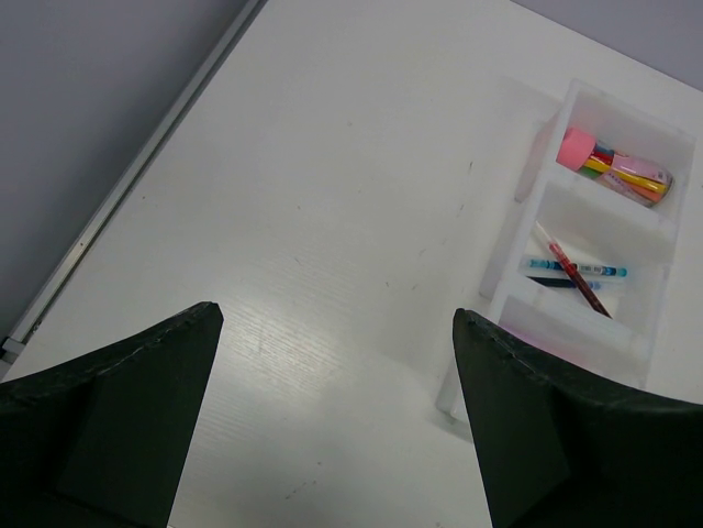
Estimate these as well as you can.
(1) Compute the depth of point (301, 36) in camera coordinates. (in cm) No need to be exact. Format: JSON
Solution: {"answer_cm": 50}
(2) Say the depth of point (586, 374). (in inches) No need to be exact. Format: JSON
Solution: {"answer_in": 4}
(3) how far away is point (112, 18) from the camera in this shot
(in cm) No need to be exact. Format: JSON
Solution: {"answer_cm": 40}
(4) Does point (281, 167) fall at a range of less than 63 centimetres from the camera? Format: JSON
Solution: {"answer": true}
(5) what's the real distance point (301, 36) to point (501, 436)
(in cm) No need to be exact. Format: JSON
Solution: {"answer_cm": 51}
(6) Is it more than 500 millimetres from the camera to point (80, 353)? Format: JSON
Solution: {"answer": false}
